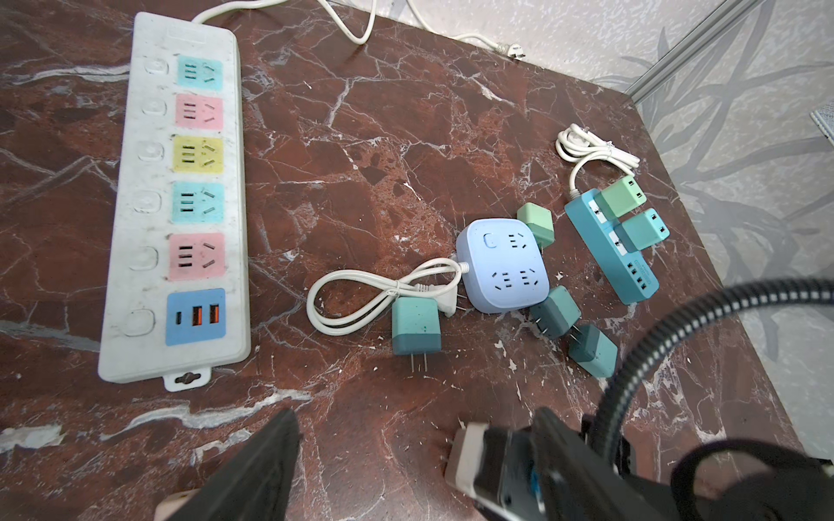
[request] Bucketing x into two bins where bin 0 is the left half, which does the white power strip seen at [176, 203] fall in, column 0 or column 1?
[reply] column 0
[request] Which direction, left or right as seen by the camera, moves the white power strip seen at [176, 203] horizontally farther from the blue square socket block seen at [503, 266]?
[reply] left
[request] Which side of the teal strip seen at [613, 252] do I nudge, right or left, so it ends up farther from the middle of the image?
[reply] left
